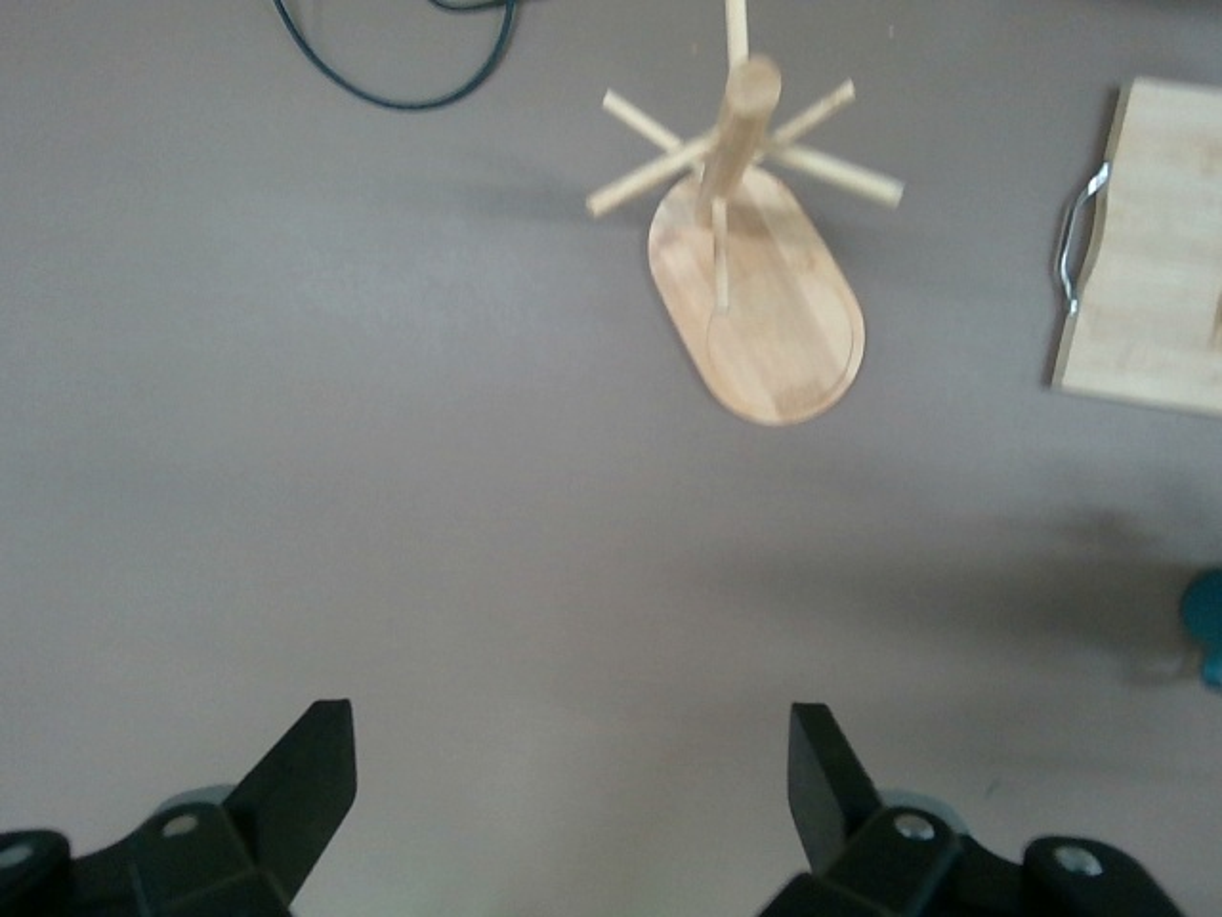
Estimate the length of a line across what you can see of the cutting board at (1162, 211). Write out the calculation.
Physical span: about 24.2 cm
Edge pixels: (1136, 403), (1180, 85)
Span in pixels = sqrt((1180 - 1136)^2 + (403 - 85)^2) = 321 px
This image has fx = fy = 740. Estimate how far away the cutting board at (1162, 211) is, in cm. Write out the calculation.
Distance from the camera = focal length * physical span / span in pixels = 740 * 24.2 / 321 = 55.8 cm
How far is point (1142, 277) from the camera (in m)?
0.58
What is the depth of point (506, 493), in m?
0.65
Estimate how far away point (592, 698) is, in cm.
66.7
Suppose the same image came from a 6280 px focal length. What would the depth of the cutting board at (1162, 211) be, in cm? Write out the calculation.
Distance from the camera = focal length * physical span / span in pixels = 6280 * 24.2 / 321 = 473.4 cm
